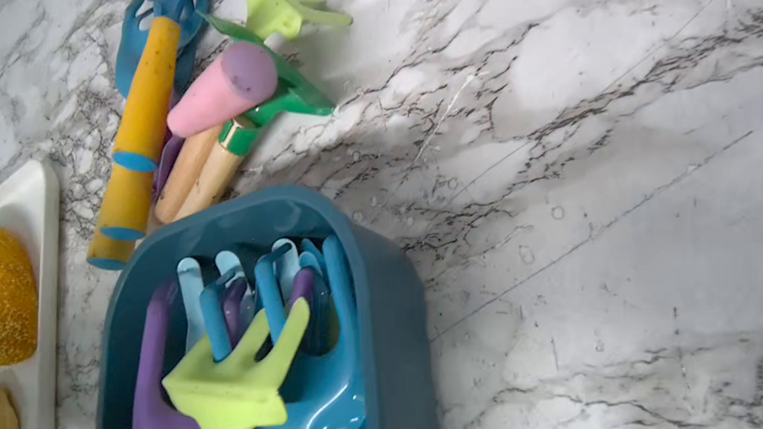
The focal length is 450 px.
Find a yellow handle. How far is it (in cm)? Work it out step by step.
Location: (139, 141)
Endpoints: (132, 169), (169, 18)
Apparent size = √((169 - 132)² + (169 - 18)²) = 155 px
Actual size ≈ 10.2 cm
Depth = focal length × actual size / apparent size = 450 × 10.2 / 155 = 29.6 cm
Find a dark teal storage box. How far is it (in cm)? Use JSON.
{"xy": [291, 211], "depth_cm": 19.2}
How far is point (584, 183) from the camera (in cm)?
19.4
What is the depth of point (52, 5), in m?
0.503
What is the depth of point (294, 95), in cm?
24.6
